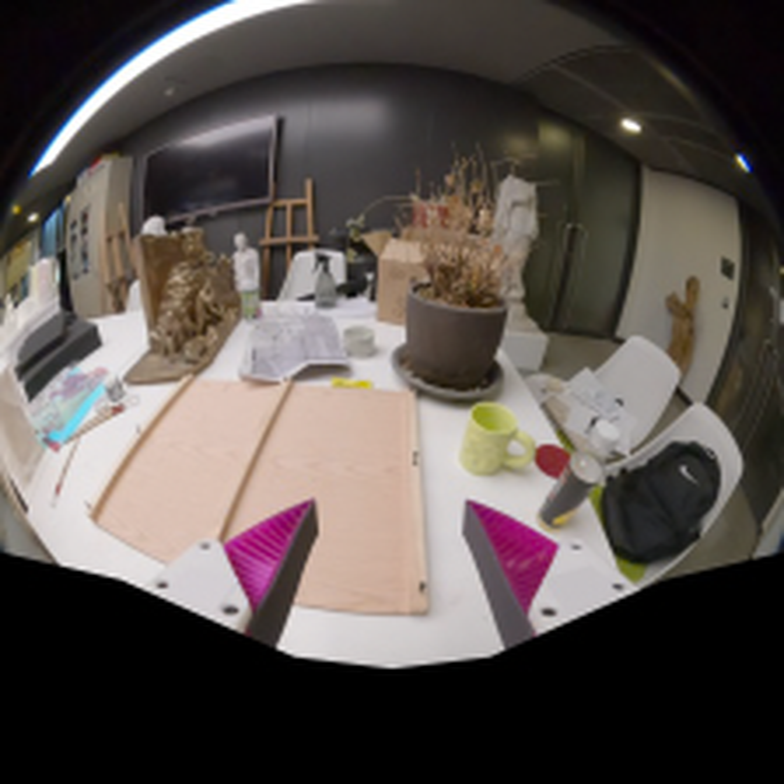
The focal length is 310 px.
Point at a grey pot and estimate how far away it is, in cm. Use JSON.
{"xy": [446, 348], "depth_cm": 60.0}
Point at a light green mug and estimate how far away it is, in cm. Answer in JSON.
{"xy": [484, 439], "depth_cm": 43.9}
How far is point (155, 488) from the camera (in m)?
0.374
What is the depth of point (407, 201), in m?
2.200
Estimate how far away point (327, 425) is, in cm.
55.7
